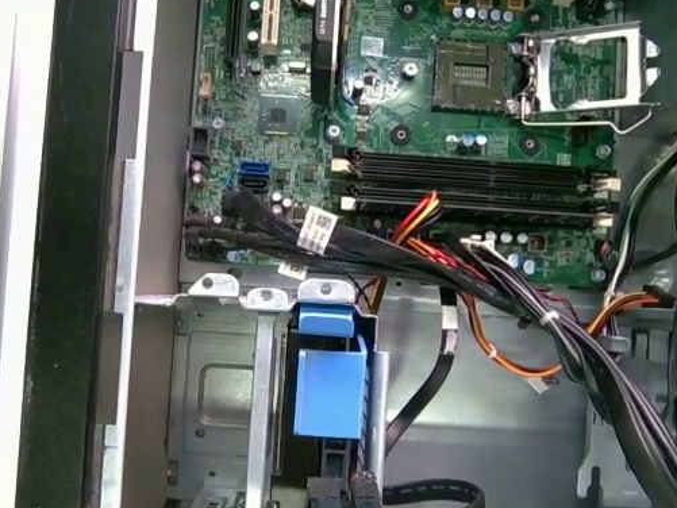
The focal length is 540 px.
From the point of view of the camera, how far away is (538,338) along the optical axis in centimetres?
32.5

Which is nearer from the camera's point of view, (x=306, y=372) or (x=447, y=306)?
(x=306, y=372)

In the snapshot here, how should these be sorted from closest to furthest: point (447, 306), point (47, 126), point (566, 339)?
point (47, 126) < point (566, 339) < point (447, 306)

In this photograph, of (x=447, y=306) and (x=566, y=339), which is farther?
(x=447, y=306)

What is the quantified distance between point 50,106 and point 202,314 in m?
0.18

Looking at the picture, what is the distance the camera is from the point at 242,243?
0.25 meters

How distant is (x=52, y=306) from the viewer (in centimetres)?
14.1

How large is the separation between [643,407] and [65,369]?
0.723 ft

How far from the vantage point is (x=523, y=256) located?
310mm

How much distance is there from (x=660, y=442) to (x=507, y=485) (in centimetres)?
12.4

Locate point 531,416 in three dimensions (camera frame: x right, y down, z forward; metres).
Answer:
(0.116, 0.098, 0.324)

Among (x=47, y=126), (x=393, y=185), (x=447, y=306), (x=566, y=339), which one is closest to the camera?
(x=47, y=126)

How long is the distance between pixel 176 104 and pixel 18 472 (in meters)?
0.19

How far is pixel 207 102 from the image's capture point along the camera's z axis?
30.6 centimetres

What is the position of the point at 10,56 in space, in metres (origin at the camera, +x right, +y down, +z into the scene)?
(-0.200, -0.121, 0.319)

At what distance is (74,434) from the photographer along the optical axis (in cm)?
13.9

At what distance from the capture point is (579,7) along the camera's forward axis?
0.32 metres

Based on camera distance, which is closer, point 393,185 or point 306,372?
point 306,372

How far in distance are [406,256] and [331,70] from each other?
3.57 inches

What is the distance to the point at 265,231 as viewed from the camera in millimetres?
247

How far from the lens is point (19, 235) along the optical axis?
31.0 centimetres

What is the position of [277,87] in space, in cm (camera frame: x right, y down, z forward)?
(-3.5, -9.5, 31.0)

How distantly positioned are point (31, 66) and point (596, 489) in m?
0.39
